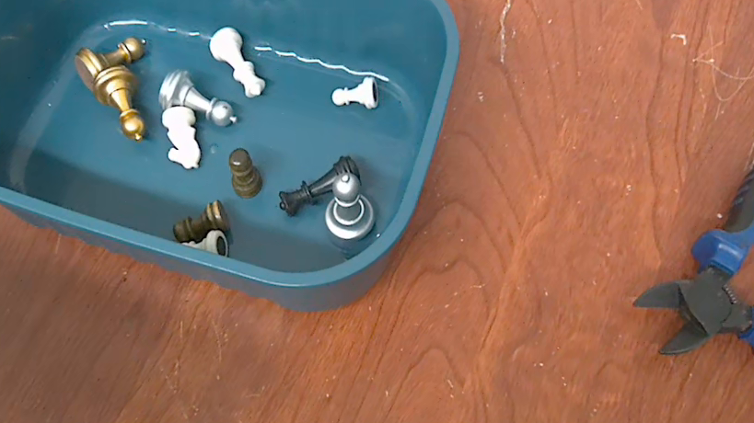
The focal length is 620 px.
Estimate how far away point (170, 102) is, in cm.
33.8
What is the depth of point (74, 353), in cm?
31.0
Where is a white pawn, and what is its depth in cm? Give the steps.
Location: (228, 43)
Edge pixels: (215, 32), (264, 89)
Span in pixels = sqrt((264 - 215)^2 + (89 - 32)^2) = 75 px
Actual span ≈ 4.3 cm
Depth = focal length * actual span / span in pixels = 620 * 4.3 / 75 = 35.5 cm
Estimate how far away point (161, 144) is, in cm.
34.7
